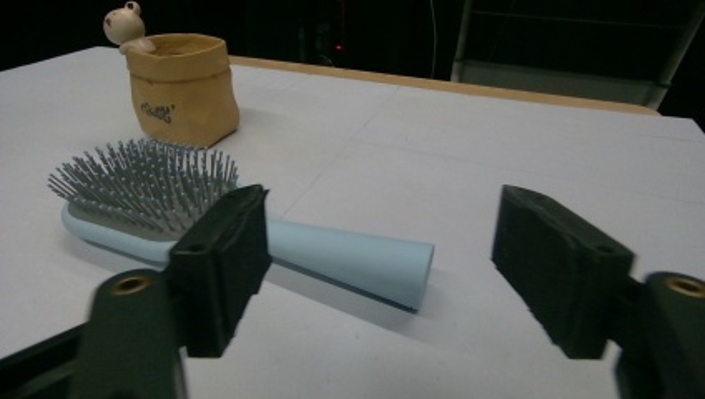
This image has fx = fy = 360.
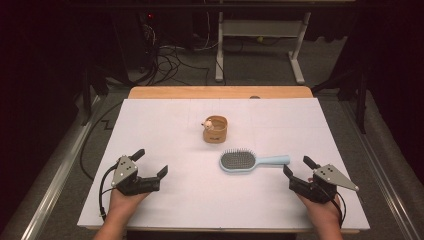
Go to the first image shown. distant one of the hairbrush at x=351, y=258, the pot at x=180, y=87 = The pot
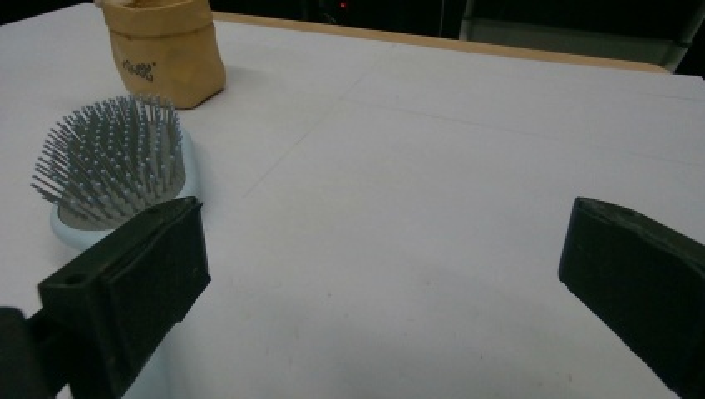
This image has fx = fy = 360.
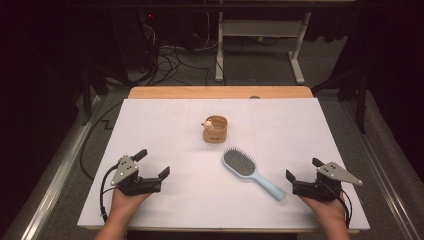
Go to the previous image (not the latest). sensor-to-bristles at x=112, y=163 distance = 0.175 m
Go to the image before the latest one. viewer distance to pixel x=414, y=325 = 0.149 m
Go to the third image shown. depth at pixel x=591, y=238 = 0.078 m
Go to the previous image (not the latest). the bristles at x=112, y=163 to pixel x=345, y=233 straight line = 0.119 m
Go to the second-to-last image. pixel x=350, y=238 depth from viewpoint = 0.185 m
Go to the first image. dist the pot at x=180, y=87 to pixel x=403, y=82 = 0.289 m
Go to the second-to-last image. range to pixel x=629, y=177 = 0.216 m
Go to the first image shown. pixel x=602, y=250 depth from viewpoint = 0.068 m
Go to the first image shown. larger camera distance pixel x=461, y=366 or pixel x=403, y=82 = Pixel x=403, y=82
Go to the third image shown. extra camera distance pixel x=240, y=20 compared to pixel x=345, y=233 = 0.310 m
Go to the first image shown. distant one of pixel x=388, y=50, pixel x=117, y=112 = Pixel x=388, y=50
